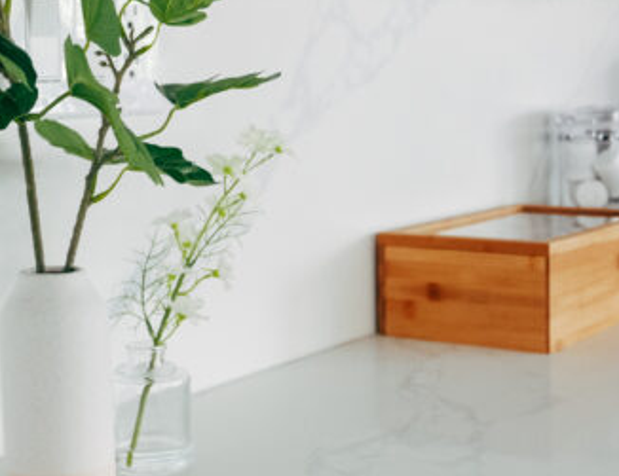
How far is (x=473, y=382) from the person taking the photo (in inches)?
54.3

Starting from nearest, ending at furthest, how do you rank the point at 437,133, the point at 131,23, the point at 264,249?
the point at 131,23, the point at 264,249, the point at 437,133

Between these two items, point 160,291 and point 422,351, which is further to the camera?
point 422,351

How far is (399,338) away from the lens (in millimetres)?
1605

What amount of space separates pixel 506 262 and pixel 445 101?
328 millimetres

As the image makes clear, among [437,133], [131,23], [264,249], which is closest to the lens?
[131,23]

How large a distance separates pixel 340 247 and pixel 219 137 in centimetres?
27

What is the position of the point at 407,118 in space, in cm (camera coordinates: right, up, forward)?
(13, 16, 167)

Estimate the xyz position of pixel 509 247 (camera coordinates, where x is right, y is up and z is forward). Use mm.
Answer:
(238, -11, 1513)

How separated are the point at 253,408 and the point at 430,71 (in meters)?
0.61

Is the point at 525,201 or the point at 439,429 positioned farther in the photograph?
the point at 525,201

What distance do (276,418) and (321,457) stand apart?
0.47ft

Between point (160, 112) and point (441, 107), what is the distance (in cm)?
57

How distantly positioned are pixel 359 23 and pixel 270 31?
0.19 metres

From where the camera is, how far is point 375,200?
5.32ft

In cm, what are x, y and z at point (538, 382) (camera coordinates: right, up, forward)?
(25, -16, 137)

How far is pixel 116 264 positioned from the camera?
4.09 feet

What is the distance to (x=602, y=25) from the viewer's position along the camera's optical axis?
7.18 ft

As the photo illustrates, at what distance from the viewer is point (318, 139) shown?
59.5 inches

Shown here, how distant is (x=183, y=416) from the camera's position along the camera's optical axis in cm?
112

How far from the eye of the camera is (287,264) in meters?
1.48

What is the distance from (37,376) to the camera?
960mm

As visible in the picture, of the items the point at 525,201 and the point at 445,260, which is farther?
the point at 525,201
